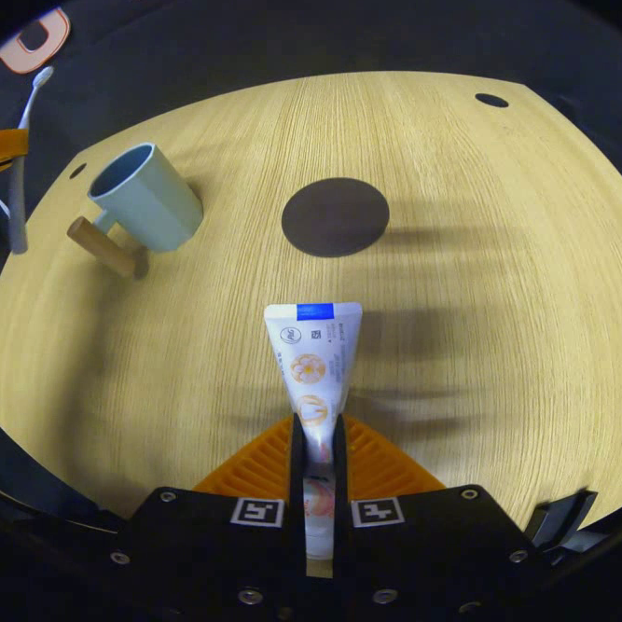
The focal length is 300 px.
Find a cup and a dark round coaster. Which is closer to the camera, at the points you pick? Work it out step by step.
Cup: at (147, 200), depth ≈ 18.8 cm
Dark round coaster: at (338, 210), depth ≈ 22.2 cm
Compare the depths: 18.8 < 22.2
Closer to the camera: cup
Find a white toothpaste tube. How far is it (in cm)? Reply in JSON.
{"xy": [313, 329], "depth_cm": 12.1}
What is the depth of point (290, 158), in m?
0.27
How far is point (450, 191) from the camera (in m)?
0.22
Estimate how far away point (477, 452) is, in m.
0.13
